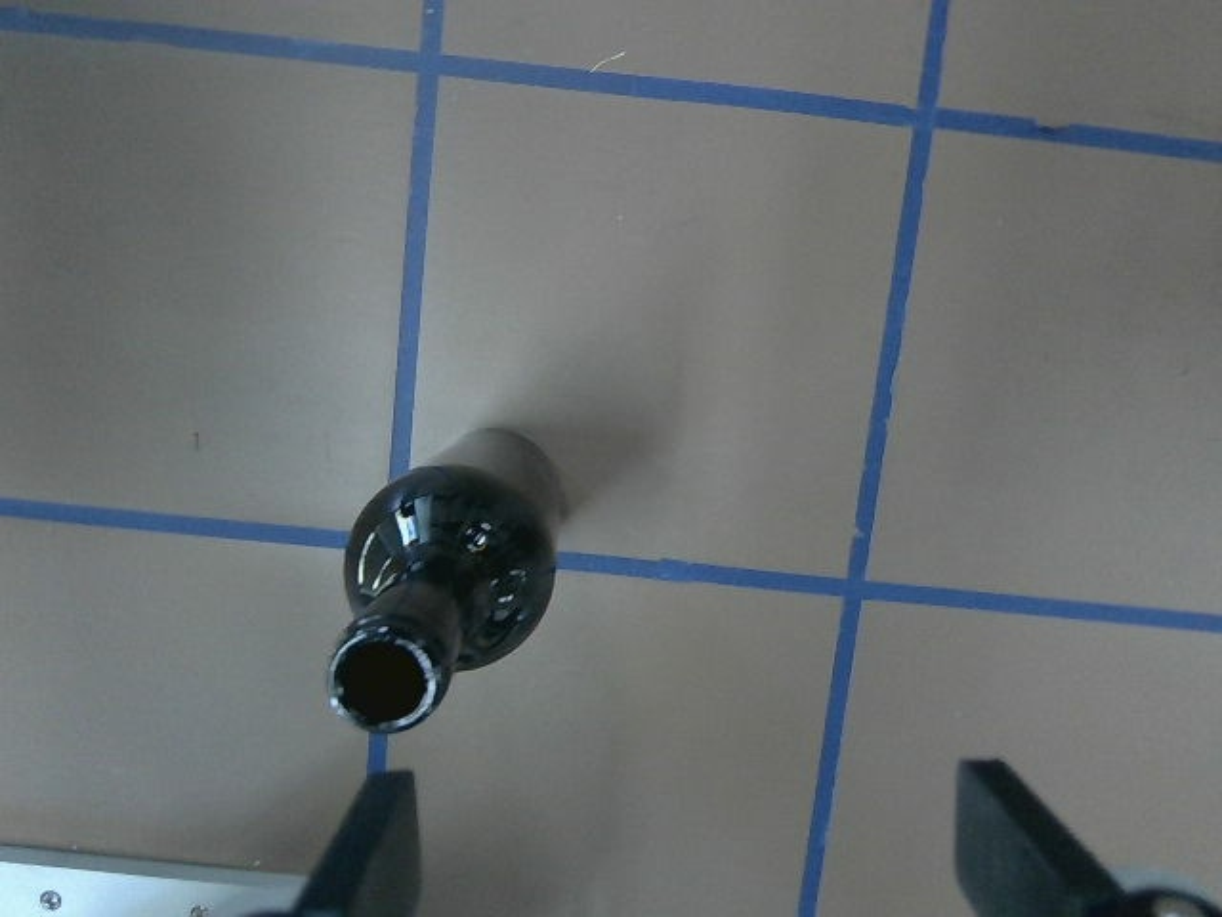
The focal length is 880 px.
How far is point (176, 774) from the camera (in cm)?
47.2
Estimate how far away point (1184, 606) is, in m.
0.465
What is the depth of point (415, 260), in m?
0.436
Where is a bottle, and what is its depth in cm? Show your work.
Position in the image: (451, 545)
Endpoints: (373, 497), (498, 658)
Size in pixels = √((498 − 373)² + (658 − 497)²) = 204 px
Real size ≈ 6.9 cm
Distance from the camera = focal length × real size ÷ size in pixels = 880 × 6.9 ÷ 204 = 29.8 cm
